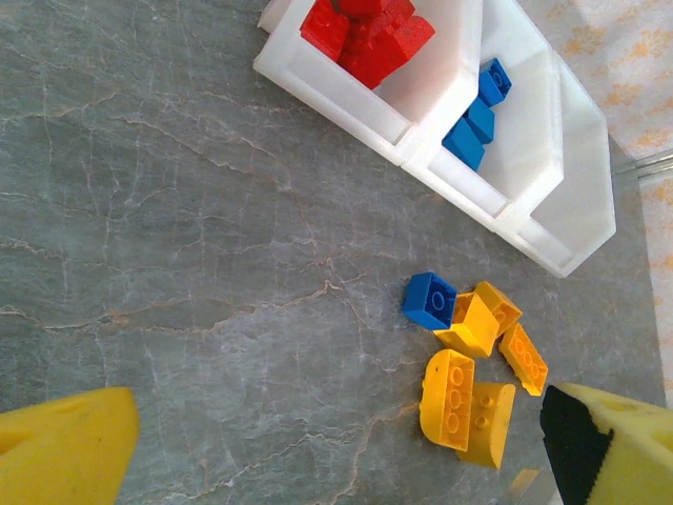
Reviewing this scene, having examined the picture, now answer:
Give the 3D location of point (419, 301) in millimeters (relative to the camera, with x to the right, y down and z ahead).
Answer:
(61, 34, 290)

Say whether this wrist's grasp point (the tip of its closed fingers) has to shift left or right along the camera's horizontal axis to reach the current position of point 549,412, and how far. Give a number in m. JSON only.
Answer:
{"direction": "right", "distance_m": 0.047}

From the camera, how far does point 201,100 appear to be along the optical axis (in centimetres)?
23.5

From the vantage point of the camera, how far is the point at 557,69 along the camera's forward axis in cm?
37.6

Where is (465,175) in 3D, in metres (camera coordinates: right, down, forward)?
(0.102, -0.059, 0.313)

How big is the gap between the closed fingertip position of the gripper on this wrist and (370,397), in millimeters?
188

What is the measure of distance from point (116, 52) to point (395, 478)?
30.0 centimetres

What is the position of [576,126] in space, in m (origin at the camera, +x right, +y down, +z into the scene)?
(0.270, -0.140, 0.452)

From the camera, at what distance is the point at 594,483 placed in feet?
0.247

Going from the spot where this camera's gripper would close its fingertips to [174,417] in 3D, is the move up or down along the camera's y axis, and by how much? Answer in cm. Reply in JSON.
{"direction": "down", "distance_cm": 4.3}

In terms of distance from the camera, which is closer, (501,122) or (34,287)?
(34,287)

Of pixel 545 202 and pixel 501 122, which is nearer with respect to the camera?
pixel 501 122

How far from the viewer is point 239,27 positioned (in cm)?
26.2

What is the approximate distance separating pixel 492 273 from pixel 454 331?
112mm

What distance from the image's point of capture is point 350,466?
250 mm

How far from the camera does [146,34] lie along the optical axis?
223 mm

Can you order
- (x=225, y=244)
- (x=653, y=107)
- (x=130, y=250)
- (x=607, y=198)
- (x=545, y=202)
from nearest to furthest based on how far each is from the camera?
(x=130, y=250) → (x=225, y=244) → (x=607, y=198) → (x=545, y=202) → (x=653, y=107)

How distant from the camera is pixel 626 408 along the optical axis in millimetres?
76

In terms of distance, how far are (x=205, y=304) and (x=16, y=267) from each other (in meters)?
0.082

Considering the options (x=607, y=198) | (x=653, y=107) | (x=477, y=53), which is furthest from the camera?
(x=653, y=107)

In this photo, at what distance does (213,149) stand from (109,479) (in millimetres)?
184

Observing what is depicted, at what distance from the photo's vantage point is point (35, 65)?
187 millimetres

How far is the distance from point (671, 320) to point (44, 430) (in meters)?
0.890

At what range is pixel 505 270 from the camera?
40.5 centimetres

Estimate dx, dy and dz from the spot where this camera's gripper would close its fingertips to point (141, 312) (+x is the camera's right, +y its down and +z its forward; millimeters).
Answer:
(-91, -7, 101)

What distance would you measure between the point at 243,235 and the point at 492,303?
0.713 feet

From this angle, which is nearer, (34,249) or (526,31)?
(34,249)
